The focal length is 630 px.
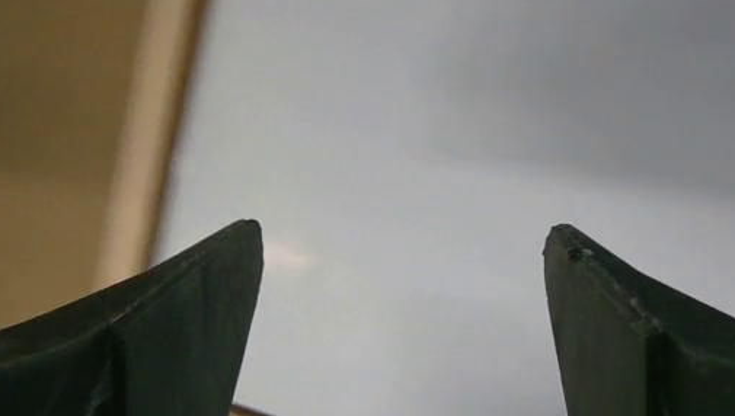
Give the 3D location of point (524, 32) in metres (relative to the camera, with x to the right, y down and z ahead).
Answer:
(0.063, -0.070, 0.244)

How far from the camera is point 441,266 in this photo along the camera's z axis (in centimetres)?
27.2

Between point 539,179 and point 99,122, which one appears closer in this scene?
point 539,179

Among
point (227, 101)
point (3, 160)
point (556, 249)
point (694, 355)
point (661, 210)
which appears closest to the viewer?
point (694, 355)

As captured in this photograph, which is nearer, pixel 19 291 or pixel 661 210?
pixel 661 210

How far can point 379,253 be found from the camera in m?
0.276

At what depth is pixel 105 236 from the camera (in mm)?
296

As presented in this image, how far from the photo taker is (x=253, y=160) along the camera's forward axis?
27.5cm

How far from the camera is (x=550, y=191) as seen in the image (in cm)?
25.6

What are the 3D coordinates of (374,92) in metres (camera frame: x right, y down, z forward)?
(0.004, -0.048, 0.259)

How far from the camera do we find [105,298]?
4.01 inches

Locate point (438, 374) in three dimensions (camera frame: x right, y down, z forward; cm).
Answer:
(3.2, 7.3, 28.2)

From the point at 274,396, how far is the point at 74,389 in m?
0.233

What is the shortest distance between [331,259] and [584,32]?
143 millimetres

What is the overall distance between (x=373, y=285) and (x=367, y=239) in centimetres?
2.1

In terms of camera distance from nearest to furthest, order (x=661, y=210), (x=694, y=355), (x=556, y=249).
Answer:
1. (x=694, y=355)
2. (x=556, y=249)
3. (x=661, y=210)

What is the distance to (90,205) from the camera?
0.295 m

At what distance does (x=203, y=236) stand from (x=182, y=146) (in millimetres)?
40

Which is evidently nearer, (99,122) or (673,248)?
(673,248)

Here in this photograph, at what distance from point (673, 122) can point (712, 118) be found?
0.015 m

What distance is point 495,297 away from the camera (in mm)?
270

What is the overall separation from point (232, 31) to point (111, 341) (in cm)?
20.4

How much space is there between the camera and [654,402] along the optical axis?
7.7cm
